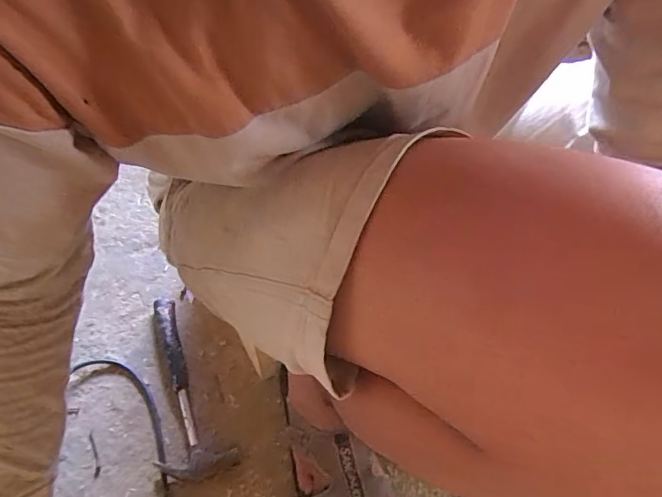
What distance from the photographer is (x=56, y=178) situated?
0.847 feet

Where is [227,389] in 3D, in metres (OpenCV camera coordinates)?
(-0.143, 0.196, 0.645)

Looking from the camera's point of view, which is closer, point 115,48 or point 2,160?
point 115,48

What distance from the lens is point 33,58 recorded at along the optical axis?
18.8cm

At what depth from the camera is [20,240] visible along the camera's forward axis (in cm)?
27.8

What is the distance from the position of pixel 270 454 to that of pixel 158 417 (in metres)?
0.16

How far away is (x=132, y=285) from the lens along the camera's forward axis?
29.04 inches

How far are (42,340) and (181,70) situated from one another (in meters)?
0.28

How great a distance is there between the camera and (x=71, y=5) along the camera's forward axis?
0.18 metres

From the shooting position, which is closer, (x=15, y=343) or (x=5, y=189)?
(x=5, y=189)

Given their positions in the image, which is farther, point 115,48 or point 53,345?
point 53,345

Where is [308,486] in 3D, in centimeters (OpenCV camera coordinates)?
(-2.7, 28.3, 55.6)

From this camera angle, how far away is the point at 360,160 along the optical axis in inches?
9.65

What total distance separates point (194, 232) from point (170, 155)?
0.327 ft

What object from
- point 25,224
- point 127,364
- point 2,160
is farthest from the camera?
point 127,364

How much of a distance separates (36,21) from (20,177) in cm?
9.6

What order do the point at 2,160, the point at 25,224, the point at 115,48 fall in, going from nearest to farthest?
the point at 115,48 → the point at 2,160 → the point at 25,224

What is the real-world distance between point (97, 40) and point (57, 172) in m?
0.09

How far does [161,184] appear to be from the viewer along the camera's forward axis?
18.16 inches

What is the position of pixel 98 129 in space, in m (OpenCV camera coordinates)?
(-0.115, -0.059, 0.228)

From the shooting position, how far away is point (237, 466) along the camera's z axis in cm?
58.6

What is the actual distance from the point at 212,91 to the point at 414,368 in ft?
0.51

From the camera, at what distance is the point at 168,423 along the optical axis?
1.997ft
